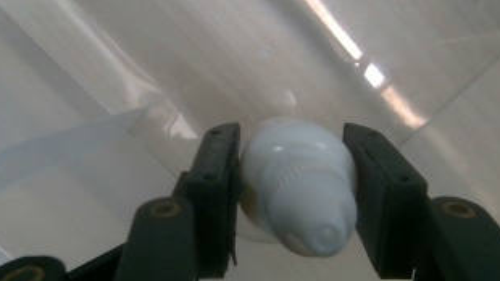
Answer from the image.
Question: Is the small white bottle at [297, 160]'s width under 1 centimetre? Yes or no?
Answer: no

Question: Depth estimate for the small white bottle at [297, 160], please. [centimeters] No need to be exact.
Answer: approx. 8 centimetres

